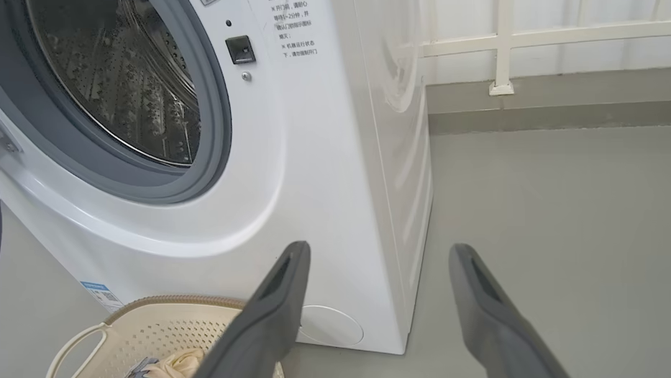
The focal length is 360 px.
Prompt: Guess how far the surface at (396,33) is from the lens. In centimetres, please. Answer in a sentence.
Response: Measured from the camera, the surface at (396,33) is 40.9 cm away.

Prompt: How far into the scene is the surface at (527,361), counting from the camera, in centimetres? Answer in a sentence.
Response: Looking through the camera, the surface at (527,361) is about 6.2 cm away.

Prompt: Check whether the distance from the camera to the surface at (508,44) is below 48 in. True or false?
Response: True.

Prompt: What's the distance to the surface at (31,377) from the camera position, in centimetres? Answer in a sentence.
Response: The range from the camera to the surface at (31,377) is 69.8 cm.

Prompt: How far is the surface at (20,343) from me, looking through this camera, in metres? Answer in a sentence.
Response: The distance between the lens and the surface at (20,343) is 0.762 m.

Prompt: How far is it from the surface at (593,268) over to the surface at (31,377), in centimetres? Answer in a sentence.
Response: Between the surface at (593,268) and the surface at (31,377), the distance is 104.9 cm.

